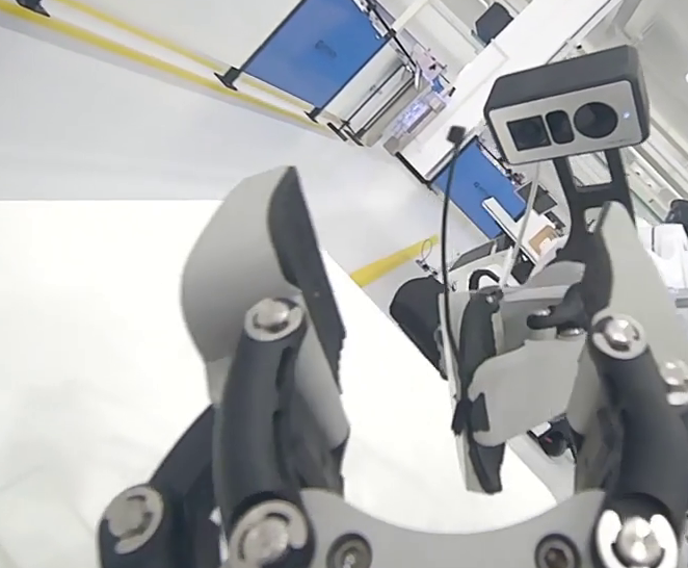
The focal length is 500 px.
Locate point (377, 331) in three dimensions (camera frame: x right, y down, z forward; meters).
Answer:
(0.046, 0.063, 0.680)

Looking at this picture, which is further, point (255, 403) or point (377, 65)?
point (377, 65)

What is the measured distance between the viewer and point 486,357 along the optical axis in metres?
0.149

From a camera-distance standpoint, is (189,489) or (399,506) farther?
(399,506)

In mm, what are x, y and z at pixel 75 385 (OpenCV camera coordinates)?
(-151, 56, 325)

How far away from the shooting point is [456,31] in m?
5.007

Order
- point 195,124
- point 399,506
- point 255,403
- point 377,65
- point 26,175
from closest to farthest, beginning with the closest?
point 255,403 → point 399,506 → point 26,175 → point 195,124 → point 377,65

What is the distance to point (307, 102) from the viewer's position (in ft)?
12.926

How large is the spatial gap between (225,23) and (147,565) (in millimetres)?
3160

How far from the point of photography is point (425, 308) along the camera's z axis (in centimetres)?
134.9

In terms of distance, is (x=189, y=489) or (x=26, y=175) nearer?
(x=189, y=489)

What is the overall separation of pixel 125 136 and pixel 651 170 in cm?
538.0

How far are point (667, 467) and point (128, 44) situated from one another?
3.007 m

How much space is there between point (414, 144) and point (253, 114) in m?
1.850

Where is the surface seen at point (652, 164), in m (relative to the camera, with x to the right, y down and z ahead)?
(3.518, -1.330, 5.069)

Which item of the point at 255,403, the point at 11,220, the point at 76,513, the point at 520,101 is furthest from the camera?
the point at 11,220

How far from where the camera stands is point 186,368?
0.396 metres

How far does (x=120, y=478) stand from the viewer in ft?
0.992

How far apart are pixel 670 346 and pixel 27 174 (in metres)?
1.745

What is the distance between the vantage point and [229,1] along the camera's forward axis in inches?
104.35

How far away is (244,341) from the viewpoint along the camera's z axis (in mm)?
86

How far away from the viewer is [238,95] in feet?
10.986
